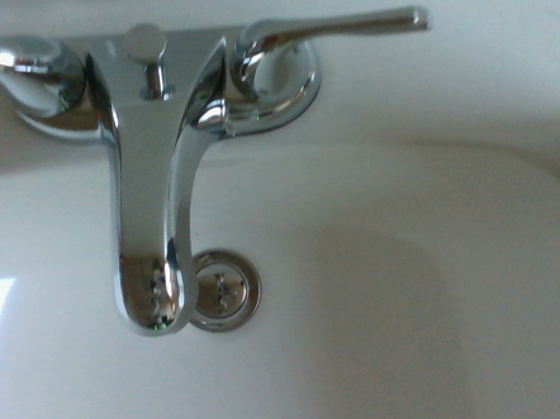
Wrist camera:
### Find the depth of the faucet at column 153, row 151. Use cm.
30.4

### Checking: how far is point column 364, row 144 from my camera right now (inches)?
14.7

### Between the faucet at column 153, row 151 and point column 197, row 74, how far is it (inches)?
1.8

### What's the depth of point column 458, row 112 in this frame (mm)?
373

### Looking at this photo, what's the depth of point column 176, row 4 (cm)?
38.3

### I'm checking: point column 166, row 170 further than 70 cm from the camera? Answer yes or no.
No

